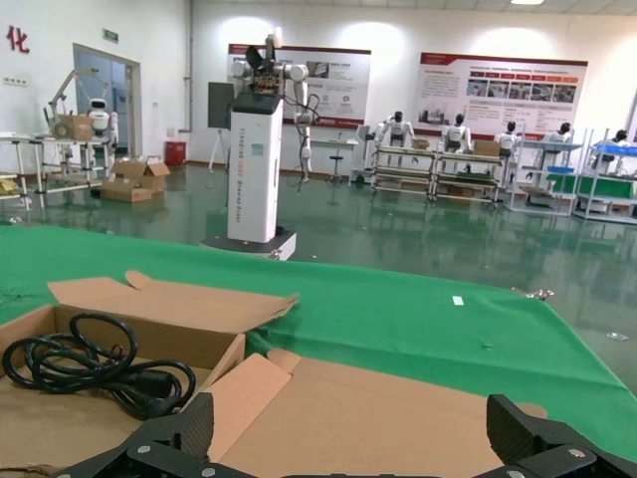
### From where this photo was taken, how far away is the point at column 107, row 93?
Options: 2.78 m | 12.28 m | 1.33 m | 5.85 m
5.85 m

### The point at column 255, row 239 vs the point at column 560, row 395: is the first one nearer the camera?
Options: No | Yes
No

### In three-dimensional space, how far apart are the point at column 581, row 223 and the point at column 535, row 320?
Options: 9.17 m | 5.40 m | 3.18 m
5.40 m

